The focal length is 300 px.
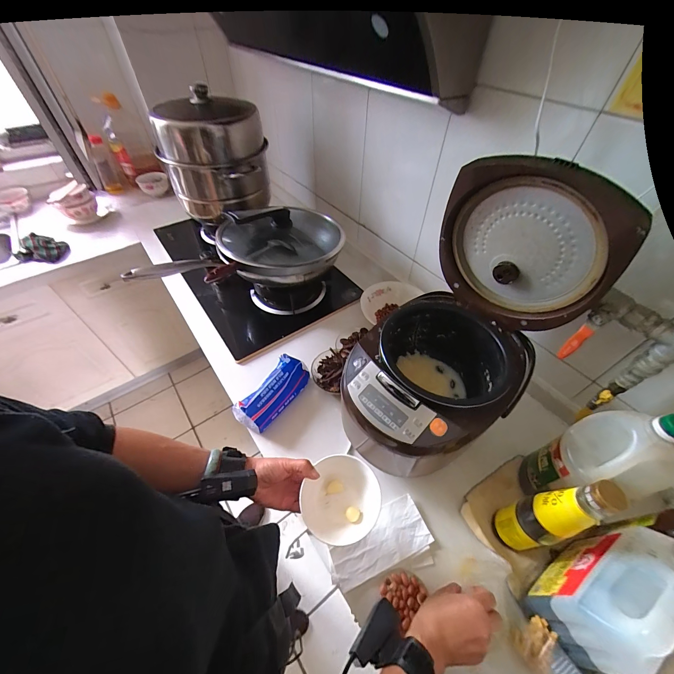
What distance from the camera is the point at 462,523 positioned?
0.539 meters

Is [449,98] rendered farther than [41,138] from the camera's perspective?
No

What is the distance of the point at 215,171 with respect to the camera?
2.689 ft

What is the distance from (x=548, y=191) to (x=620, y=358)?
368 mm

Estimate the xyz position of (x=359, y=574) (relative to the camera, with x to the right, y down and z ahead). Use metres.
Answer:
(0.037, 0.389, 0.489)

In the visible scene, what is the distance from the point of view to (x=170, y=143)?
85.7cm

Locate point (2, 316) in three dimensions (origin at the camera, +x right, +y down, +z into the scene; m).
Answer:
(-1.149, -0.070, 1.027)

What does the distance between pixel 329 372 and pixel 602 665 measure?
0.562m

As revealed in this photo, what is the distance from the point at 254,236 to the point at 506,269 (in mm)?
629

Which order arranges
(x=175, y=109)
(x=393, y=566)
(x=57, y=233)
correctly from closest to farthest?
(x=393, y=566), (x=175, y=109), (x=57, y=233)

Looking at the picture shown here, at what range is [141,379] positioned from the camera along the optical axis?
5.135 feet

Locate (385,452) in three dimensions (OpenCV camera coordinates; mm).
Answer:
(92, 222, 574)

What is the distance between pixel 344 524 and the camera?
1.460 ft

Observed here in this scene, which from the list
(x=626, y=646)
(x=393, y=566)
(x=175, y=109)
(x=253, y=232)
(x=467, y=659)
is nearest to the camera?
(x=626, y=646)

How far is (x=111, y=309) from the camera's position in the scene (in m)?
1.219

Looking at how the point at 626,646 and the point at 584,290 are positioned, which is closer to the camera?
the point at 626,646

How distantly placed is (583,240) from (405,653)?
22.09 inches

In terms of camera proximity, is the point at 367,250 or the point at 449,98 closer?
the point at 449,98

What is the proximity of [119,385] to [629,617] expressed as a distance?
5.955 feet

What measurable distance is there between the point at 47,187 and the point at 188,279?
0.935 meters

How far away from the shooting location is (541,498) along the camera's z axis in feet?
1.401

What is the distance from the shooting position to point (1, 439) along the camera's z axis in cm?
17.6

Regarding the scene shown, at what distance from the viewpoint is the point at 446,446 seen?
0.441 m
